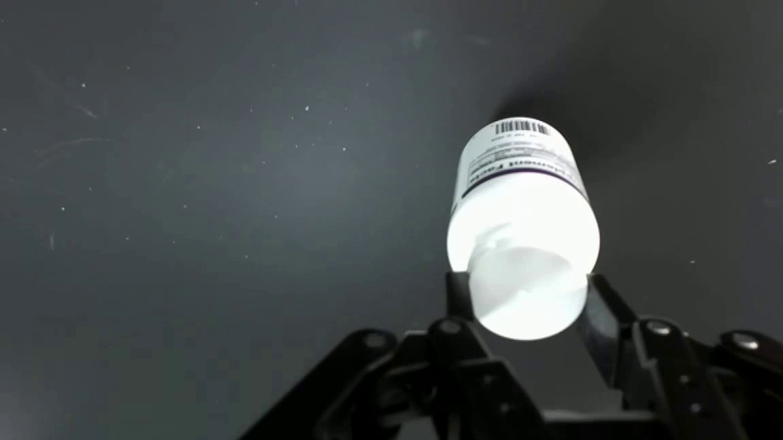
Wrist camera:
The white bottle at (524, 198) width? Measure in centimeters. 5.2 centimeters
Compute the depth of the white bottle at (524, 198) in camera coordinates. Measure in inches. 6.4 inches
